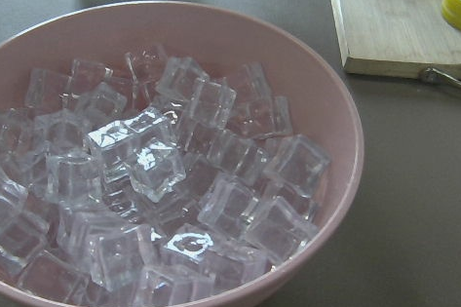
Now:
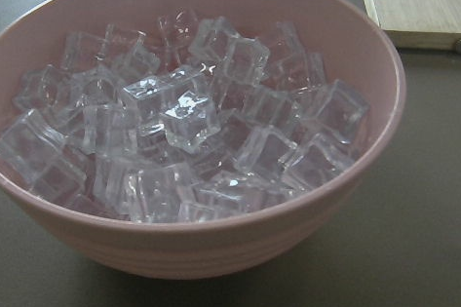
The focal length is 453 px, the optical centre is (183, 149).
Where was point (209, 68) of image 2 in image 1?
[176, 105]
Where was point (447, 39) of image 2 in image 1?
[414, 68]
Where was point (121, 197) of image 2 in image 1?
[83, 253]
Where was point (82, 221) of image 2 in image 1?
[38, 305]
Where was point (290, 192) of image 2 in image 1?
[251, 252]
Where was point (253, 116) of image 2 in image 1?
[219, 160]
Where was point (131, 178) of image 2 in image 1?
[92, 240]
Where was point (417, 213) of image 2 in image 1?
[377, 254]
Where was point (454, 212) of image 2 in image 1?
[412, 253]
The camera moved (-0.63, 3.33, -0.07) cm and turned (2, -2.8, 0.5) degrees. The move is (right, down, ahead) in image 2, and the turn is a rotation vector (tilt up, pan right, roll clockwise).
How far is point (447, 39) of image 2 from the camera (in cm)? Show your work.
Match in image 1: (414, 68)
Lens distortion: small
With the camera's turn undone = (414, 68) rotated by (-2, 2.8, -0.5) degrees = (441, 80)
Parallax in y = 80 - 39 = 41 px
Pixels from centre = 80 - 149 = -69 px
Depth = (focal length * move down - pixels from centre * move ahead) / parallax = (453 * 3.33 - (-69) * (-0.07)) / 41 = (1508.49 - 4.83) / 41 = 1503.66 / 41 = 36.7 cm
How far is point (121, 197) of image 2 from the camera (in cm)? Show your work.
Match in image 1: (83, 253)
Lens distortion: small
With the camera's turn undone = (83, 253) rotated by (-2, 2.8, -0.5) degrees = (106, 269)
Parallax in y = 269 - 197 = 72 px
Pixels from centre = 269 - 149 = 120 px
Depth = (focal length * move down - pixels from centre * move ahead) / parallax = (453 * 3.33 - 120 * (-0.07)) / 72 = (1508.49 - (-8.4)) / 72 = 1516.89 / 72 = 21.1 cm
